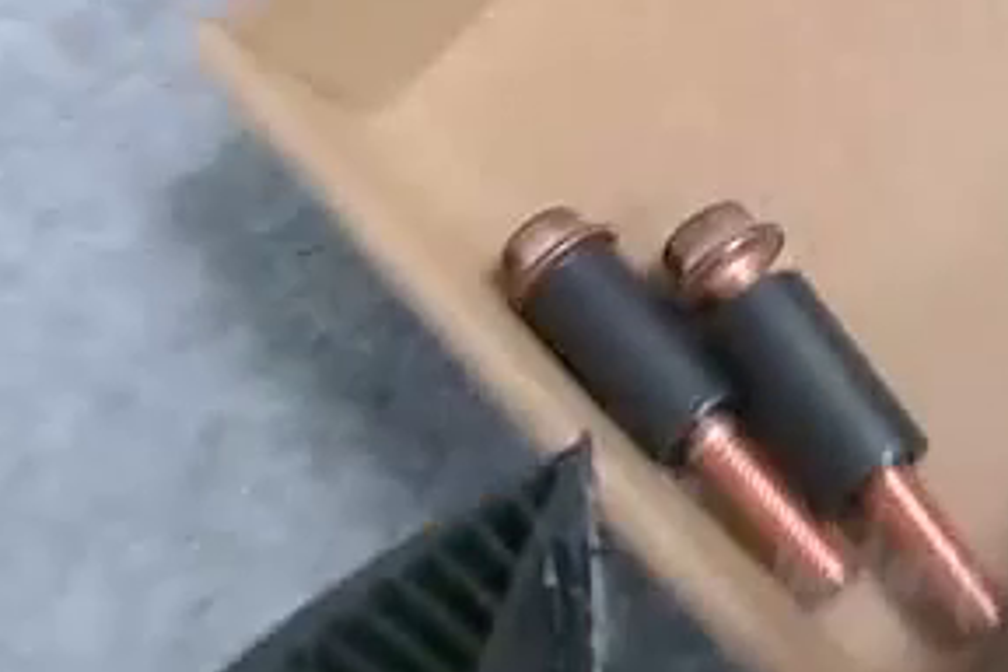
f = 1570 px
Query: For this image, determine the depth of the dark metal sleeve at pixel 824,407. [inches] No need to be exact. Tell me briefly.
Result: 9 in.
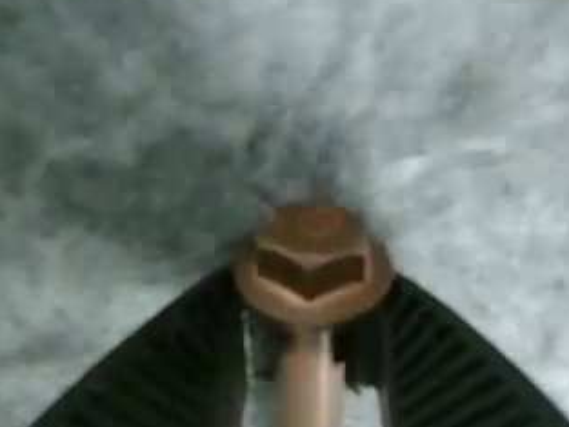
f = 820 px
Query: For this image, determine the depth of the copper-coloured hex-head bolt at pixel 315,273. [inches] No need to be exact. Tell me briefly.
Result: 4 in.
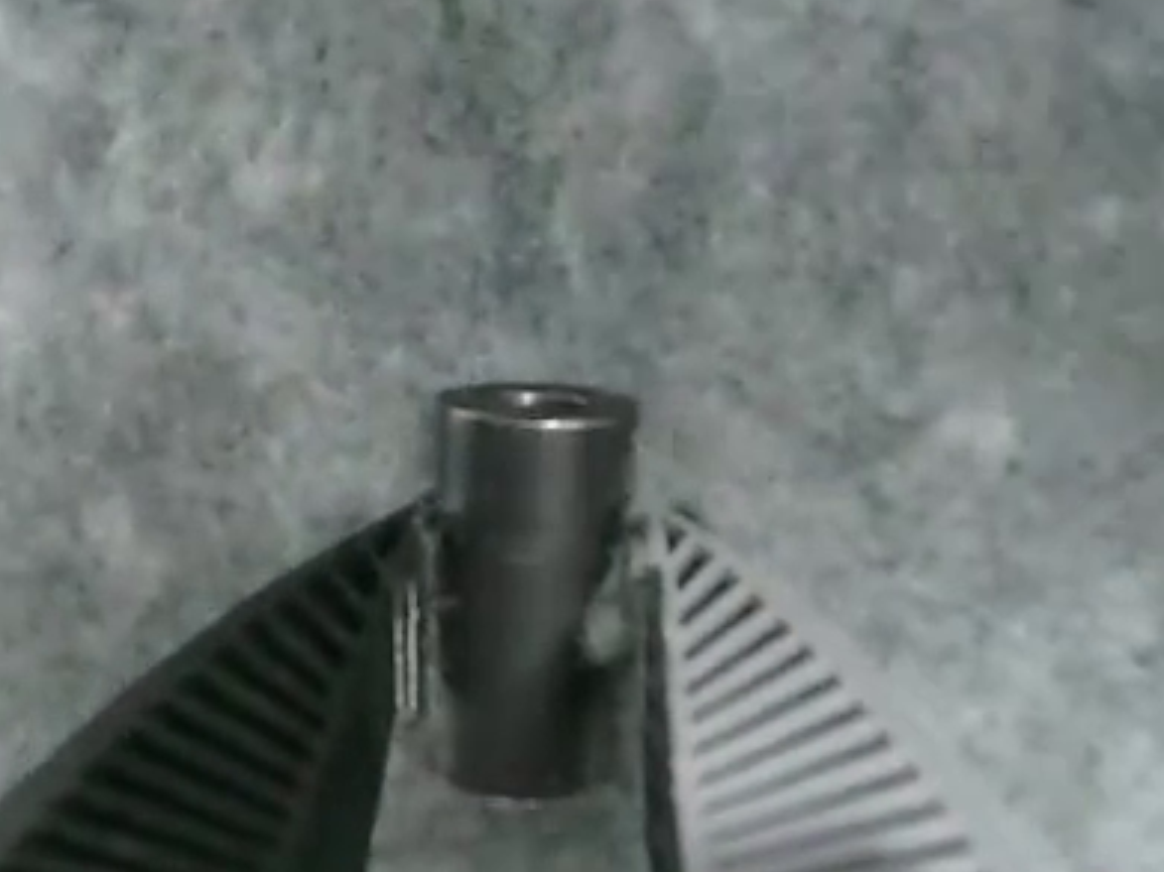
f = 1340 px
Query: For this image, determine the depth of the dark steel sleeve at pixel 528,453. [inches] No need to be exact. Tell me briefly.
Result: 4 in.
